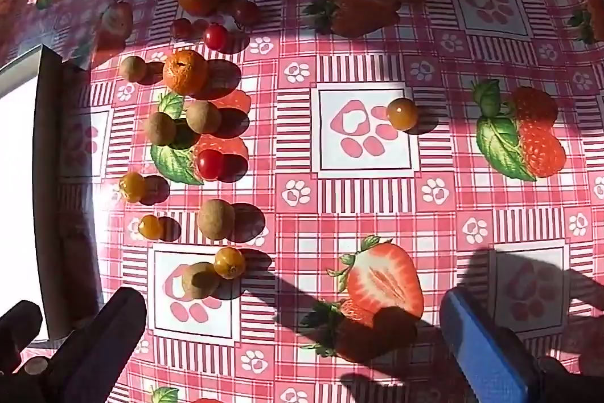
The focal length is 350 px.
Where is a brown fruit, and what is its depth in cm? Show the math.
Pixel: (216, 214)
Endpoints: (215, 198), (215, 240)
Span in the image = 240 - 198 = 42 px
Actual span ~ 2.8 cm
Distance from the camera = focal length * actual span / span in the image = 350 * 2.8 / 42 = 23.3 cm
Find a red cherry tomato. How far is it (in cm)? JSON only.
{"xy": [209, 162], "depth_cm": 24.4}
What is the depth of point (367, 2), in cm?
26.5
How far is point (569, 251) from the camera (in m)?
0.206
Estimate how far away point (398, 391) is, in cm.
21.2
